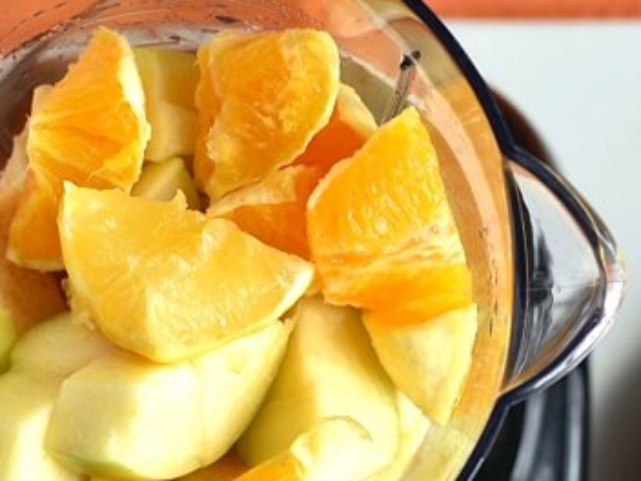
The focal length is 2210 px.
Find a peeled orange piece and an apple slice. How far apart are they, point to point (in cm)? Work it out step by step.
Peeled orange piece: pixel (172, 274), depth ≈ 42.1 cm
Apple slice: pixel (162, 409), depth ≈ 42.2 cm
Difference in the image plane ≈ 2.6 cm
Depth difference = 42.2 − 42.1 = 0.1 cm
Total distance = √(difference in the image plane² + depth difference²) = √(2.6² + 0.1²) = 2.6 cm
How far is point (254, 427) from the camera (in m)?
0.439
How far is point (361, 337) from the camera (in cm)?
44.3
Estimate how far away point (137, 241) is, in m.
0.427
